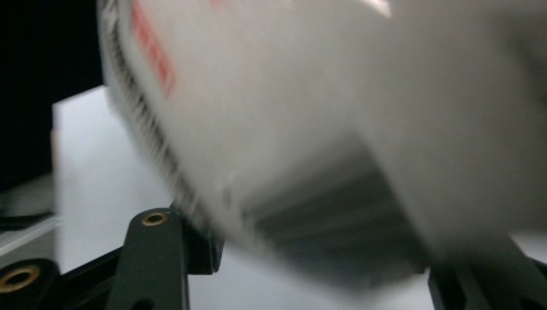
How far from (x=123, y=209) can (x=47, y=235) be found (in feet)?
3.71

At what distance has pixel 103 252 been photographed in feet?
0.59

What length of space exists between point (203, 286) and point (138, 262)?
10.7cm

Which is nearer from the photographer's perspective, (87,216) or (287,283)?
(287,283)

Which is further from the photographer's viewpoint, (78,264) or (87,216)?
(87,216)

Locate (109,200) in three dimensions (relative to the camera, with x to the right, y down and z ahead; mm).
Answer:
(-124, 34, 212)

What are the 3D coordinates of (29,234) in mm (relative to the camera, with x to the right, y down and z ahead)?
(-900, 291, 1029)

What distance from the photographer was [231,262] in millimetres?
161

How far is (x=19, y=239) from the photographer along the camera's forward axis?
40.11 inches

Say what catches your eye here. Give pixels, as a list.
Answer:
- pouch [323, 129]

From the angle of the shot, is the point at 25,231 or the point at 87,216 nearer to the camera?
the point at 87,216

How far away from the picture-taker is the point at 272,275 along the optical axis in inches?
6.00

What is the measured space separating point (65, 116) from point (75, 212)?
14.4 cm

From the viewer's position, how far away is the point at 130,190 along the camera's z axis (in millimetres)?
215

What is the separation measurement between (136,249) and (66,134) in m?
0.28

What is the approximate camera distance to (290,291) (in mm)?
145

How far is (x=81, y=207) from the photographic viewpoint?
21.2cm

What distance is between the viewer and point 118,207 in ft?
0.68
